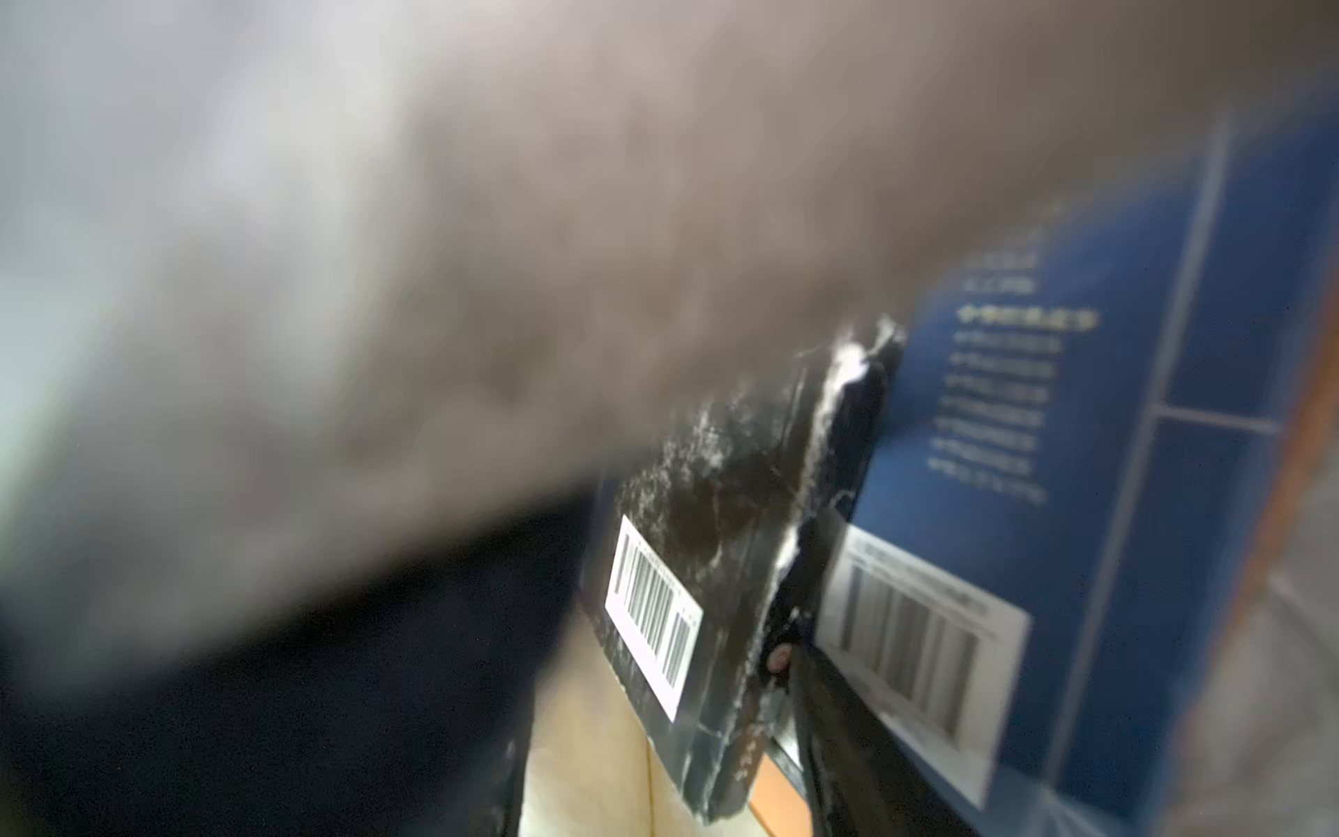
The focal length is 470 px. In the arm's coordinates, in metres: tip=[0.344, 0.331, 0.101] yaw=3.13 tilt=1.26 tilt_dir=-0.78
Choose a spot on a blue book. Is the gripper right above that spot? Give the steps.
Blue book: at (1087, 449)
Where the gripper would land: (701, 673)
Gap right in the image: about 0.062 m
Gap up in the image: about 0.037 m
Image right, in the arm's axes = (cos(yaw), sin(yaw)) = (cos(3.13), sin(3.13)) = (-1.000, 0.012)
Image up, in the arm's axes = (-sin(yaw), cos(yaw)) = (-0.012, -1.000)
Move = gap right * image right + gap up * image up = 0.062 * (-1.000, 0.012) + 0.037 * (-0.012, -1.000) = (-0.062, -0.036) m
Target = tip + move = (0.344, 0.331) + (-0.062, -0.036) = (0.282, 0.295) m
Distance to move = sqrt((-0.062)^2 + (-0.036)^2) = 0.072 m
Lined up (within 0.02 m)? 0.072 >= 0.02, so no
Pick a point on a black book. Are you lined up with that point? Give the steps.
Black book: at (723, 564)
Where the gripper would land: (701, 673)
Gap right in the image: about 0.006 m
Gap up in the image: about 0.021 m
Image right, in the arm's axes = (cos(yaw), sin(yaw)) = (cos(3.13), sin(3.13)) = (-1.000, 0.012)
Image up, in the arm's axes = (-sin(yaw), cos(yaw)) = (-0.012, -1.000)
Move = gap right * image right + gap up * image up = 0.006 * (-1.000, 0.012) + 0.021 * (-0.012, -1.000) = (-0.006, -0.021) m
Target = tip + move = (0.344, 0.331) + (-0.006, -0.021) = (0.338, 0.310) m
Distance to move = sqrt((-0.006)^2 + (-0.021)^2) = 0.022 m
Lined up (within 0.02 m)? 0.022 >= 0.02, so no
